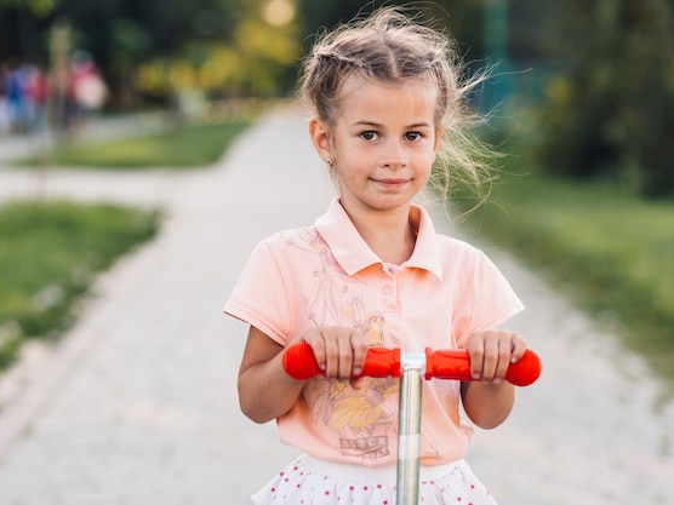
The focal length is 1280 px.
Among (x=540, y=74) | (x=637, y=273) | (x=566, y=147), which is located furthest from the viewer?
(x=540, y=74)

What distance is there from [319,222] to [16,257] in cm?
808

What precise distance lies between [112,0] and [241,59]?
87.9 feet

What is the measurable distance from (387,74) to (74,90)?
28249mm

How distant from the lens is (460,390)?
8.18 feet

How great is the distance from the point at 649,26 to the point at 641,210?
213 centimetres

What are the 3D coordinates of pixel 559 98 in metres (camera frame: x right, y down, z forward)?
(3.07, -2.13, 17.66)

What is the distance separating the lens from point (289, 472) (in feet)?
8.10

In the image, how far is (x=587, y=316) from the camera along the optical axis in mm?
8430

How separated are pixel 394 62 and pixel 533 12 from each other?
998 inches

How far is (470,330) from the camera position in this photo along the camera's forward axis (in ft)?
8.14

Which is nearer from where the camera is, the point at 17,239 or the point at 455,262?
the point at 455,262

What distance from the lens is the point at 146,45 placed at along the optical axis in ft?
154

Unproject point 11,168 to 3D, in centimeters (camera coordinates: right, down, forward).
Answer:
(-538, -138, 2121)

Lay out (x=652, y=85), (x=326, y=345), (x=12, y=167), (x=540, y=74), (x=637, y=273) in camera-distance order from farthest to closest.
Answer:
1. (x=540, y=74)
2. (x=12, y=167)
3. (x=652, y=85)
4. (x=637, y=273)
5. (x=326, y=345)

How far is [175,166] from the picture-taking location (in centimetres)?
2281

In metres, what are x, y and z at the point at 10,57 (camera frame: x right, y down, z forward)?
(-11.55, -6.90, 45.36)

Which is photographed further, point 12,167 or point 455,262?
point 12,167

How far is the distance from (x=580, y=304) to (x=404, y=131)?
22.2 ft

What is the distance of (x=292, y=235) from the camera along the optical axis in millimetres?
2462

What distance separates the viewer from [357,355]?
2.05 metres

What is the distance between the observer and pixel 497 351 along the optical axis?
2.11 m

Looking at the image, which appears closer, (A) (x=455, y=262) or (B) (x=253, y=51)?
(A) (x=455, y=262)
